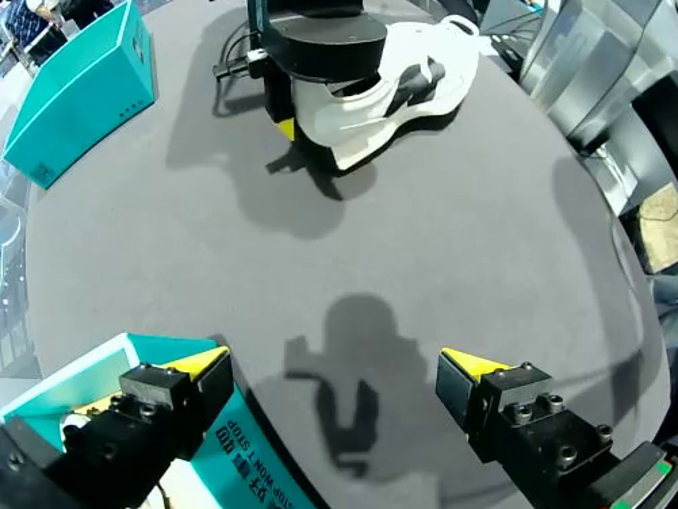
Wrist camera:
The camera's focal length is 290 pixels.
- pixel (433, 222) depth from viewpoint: 310 millimetres.
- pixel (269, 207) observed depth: 312 millimetres.
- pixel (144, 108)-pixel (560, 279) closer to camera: Pixel (560, 279).
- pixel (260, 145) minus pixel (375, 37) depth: 211 millimetres.
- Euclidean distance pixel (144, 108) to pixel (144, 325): 362 millimetres.
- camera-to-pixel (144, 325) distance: 270 millimetres.
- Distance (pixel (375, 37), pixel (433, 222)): 221 millimetres.
